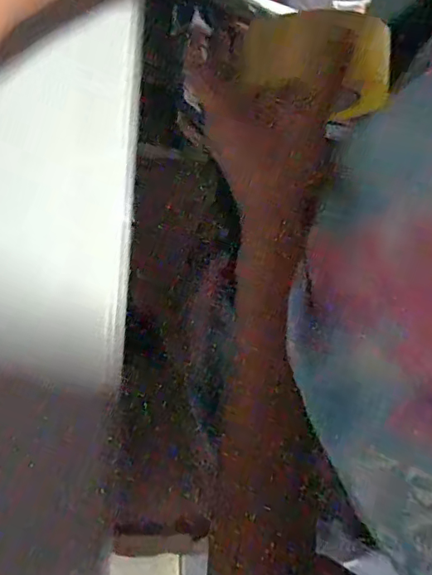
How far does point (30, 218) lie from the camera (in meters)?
0.343

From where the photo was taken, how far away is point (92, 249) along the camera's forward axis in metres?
0.361

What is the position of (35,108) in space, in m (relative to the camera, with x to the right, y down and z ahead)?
(-0.136, -0.137, 0.327)

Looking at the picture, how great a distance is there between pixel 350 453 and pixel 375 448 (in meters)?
0.015

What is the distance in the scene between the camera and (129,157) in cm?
36.0

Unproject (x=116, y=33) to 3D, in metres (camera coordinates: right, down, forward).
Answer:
(-0.075, -0.196, 0.330)

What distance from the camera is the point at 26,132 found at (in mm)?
330

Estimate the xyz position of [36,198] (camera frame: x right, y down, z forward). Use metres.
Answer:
(-0.139, -0.071, 0.344)

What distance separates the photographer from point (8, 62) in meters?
0.309

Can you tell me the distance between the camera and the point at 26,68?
0.315 meters

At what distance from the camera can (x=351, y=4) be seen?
2.013 ft

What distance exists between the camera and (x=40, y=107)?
328 millimetres

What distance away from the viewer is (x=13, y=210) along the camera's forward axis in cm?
33.7
